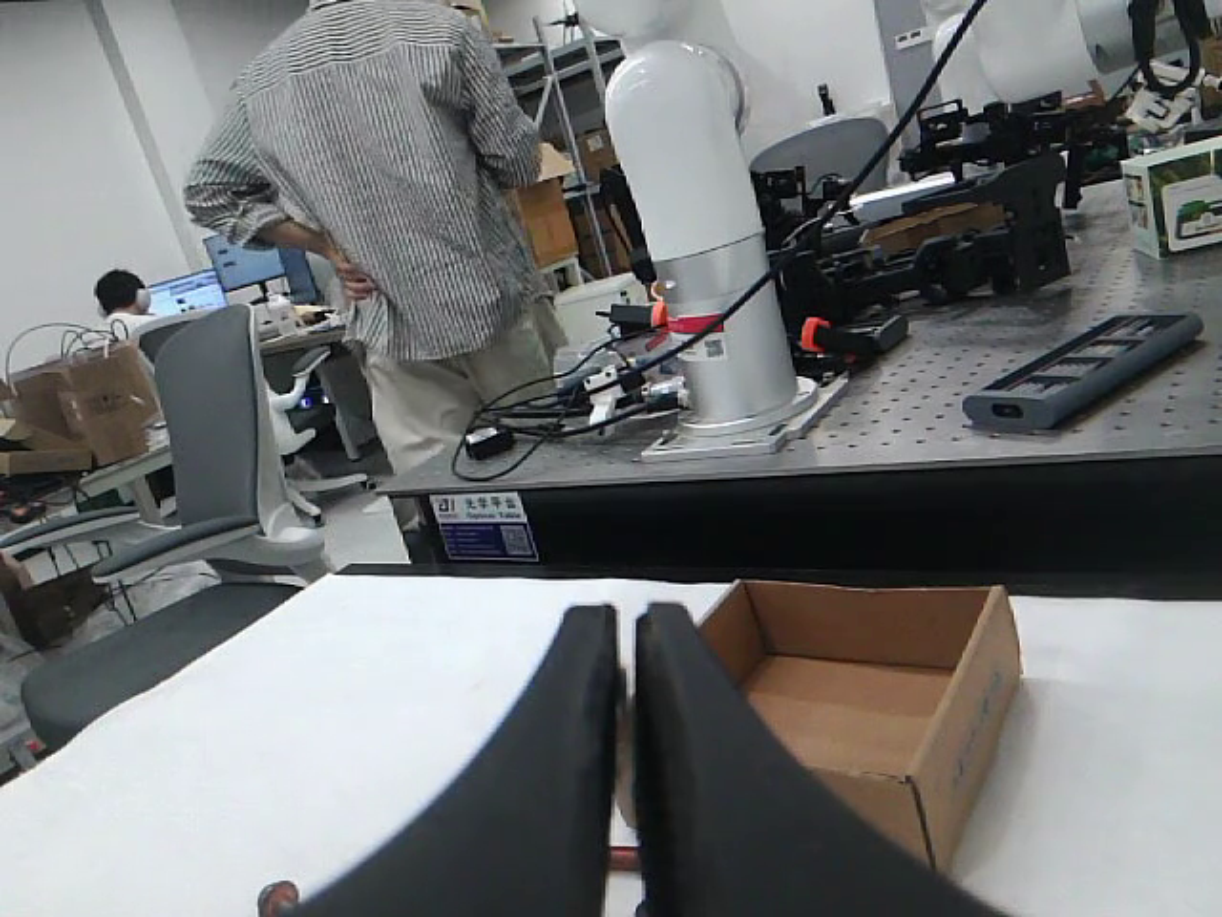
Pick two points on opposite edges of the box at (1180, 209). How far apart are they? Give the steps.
Physical size ≈ 10.6 cm
Edge pixels: (1171, 149), (1187, 250)
Size in pixels = √((1187 - 1171)² + (250 - 149)²) = 102 px
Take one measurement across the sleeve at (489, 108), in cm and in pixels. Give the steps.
Physical size ≈ 8.9 cm
Edge pixels: (468, 118), (515, 97)
Size in pixels = √((515 - 468)² + (118 - 97)²) = 51 px
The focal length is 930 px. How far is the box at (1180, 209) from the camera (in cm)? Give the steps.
Distance from the camera = focal length · physical size / size in pixels = 930 · 10.6 / 102 = 96.6 cm
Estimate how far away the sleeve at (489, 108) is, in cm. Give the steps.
Distance from the camera = focal length · physical size / size in pixels = 930 · 8.9 / 51 = 162.3 cm
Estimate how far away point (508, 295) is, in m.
1.674
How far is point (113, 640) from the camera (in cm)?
172.2
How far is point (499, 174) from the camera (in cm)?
165.1
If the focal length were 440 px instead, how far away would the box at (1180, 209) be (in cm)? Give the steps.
Distance from the camera = focal length · physical size / size in pixels = 440 · 10.6 / 102 = 45.7 cm
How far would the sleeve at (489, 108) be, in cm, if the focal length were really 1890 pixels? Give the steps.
Distance from the camera = focal length · physical size / size in pixels = 1890 · 8.9 / 51 = 329.8 cm
